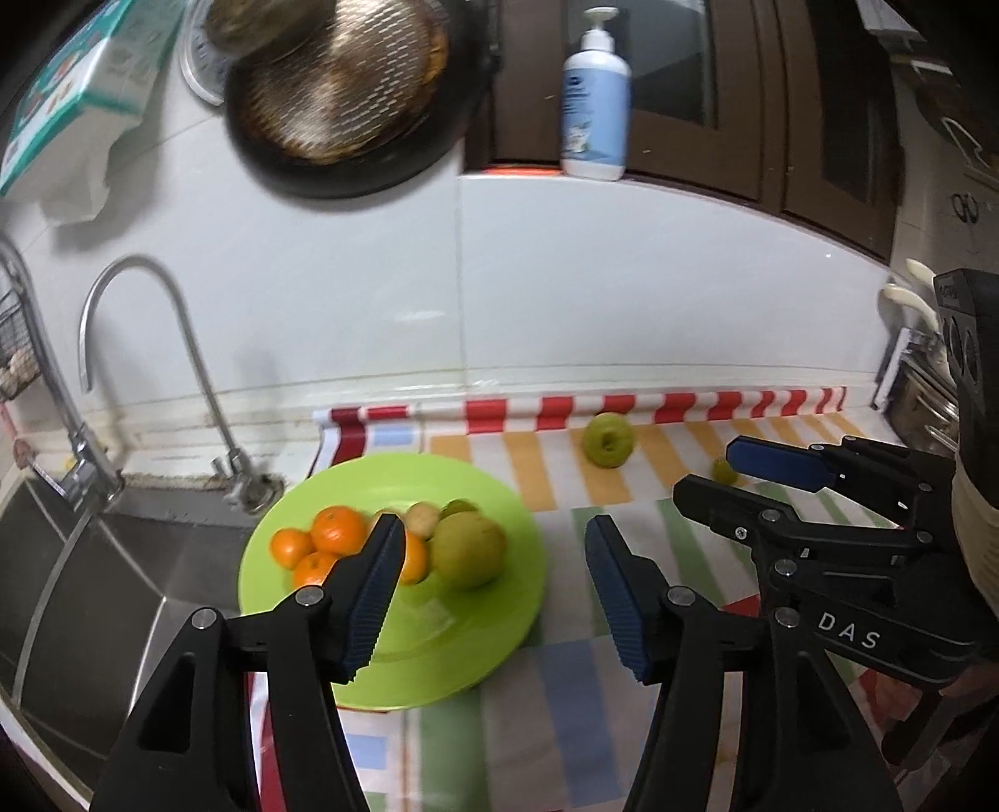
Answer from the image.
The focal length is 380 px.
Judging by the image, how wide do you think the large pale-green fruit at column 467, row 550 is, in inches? I'd put it at 1.8 in.
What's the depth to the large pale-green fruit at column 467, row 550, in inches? The camera is 8.7 in from the large pale-green fruit at column 467, row 550.
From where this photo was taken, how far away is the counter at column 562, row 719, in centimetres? 16.8 cm or so.
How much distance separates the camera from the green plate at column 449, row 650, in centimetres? Approximately 19.5 cm.
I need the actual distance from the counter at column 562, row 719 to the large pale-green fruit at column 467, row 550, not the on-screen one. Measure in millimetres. ~119 mm
